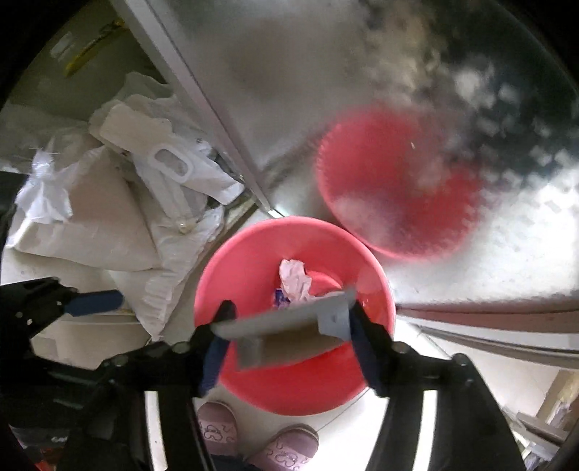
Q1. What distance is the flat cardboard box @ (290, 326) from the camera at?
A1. 3.8 in

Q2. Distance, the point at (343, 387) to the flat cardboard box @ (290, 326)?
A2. 6.6 in

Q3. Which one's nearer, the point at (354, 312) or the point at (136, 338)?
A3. the point at (354, 312)

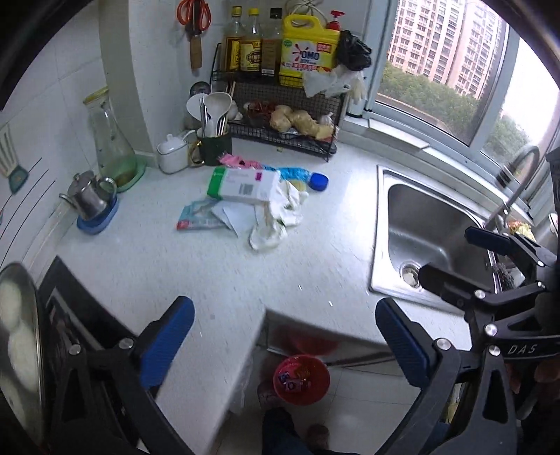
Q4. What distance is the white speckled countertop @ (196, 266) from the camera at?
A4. 13.2 in

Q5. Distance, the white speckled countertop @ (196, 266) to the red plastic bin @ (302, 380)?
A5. 31.5 in

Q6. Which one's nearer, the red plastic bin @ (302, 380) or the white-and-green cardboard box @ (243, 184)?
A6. the white-and-green cardboard box

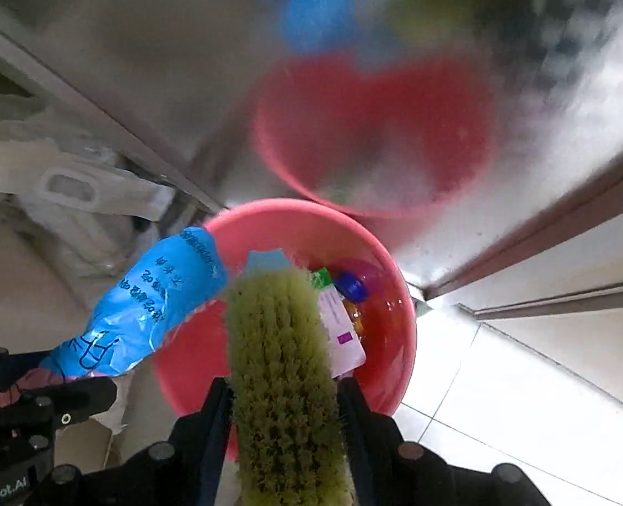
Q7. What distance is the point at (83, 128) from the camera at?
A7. 8.8 in

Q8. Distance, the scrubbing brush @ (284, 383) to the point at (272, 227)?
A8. 5.9 in

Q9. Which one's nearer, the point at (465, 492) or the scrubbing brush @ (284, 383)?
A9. the point at (465, 492)

